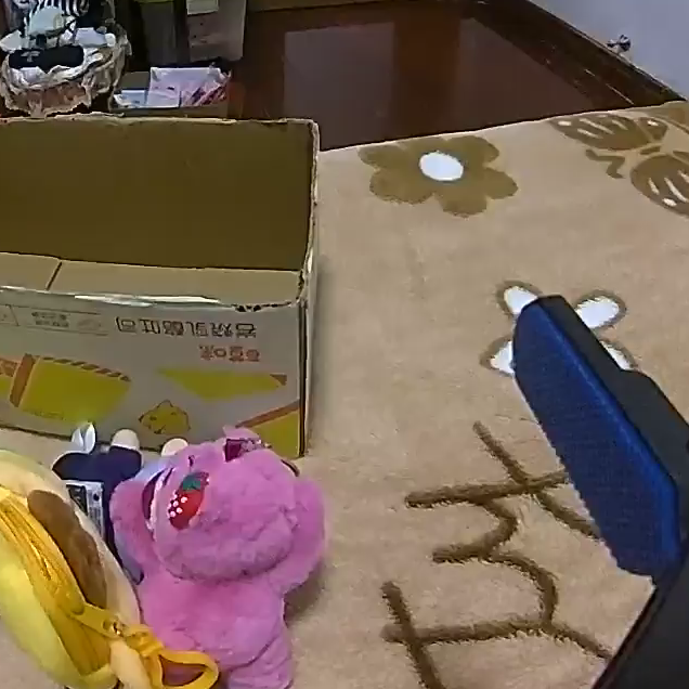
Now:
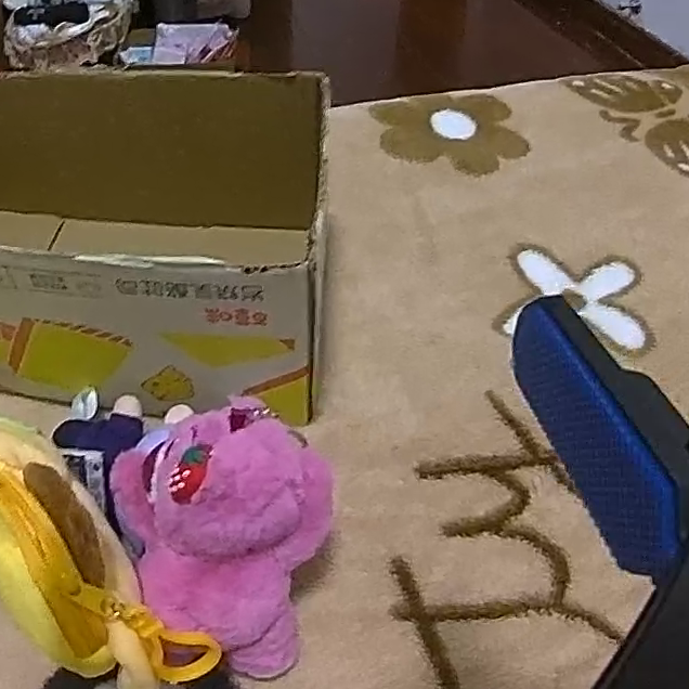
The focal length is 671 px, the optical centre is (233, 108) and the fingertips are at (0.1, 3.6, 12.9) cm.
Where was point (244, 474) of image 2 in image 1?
[240, 499]
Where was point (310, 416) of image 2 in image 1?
[302, 449]
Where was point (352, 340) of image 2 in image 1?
[343, 376]
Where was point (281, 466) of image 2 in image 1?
[275, 493]
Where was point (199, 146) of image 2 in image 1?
[194, 191]
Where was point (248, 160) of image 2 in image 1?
[241, 203]
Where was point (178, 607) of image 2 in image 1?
[177, 627]
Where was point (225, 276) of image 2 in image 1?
[220, 314]
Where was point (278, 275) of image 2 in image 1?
[271, 313]
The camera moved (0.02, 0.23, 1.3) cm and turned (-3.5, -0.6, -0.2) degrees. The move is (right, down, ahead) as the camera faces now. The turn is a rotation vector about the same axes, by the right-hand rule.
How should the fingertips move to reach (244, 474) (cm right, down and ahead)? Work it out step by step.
Same point in image 1: (240, 499)
Lens distortion: too large to triangulate
Depth ≈ 18.1 cm
Right of the camera ≈ 0.3 cm
Down from the camera ≈ 11.1 cm
Offset = (right, down, depth) − fingertips = (0.3, 11.1, 18.1) − (0.1, 3.6, 12.9) = (0.2, 7.5, 5.2) cm
Is that point where the fingertips would close? no
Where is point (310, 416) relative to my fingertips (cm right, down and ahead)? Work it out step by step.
Same point in image 1: (302, 449)
Lens distortion: too large to triangulate
Depth ≈ 28.6 cm
Right of the camera ≈ 3.6 cm
Down from the camera ≈ 14.3 cm
Offset = (right, down, depth) − fingertips = (3.6, 14.3, 28.6) − (0.1, 3.6, 12.9) = (3.5, 10.7, 15.7) cm
Is that point where the fingertips would close? no
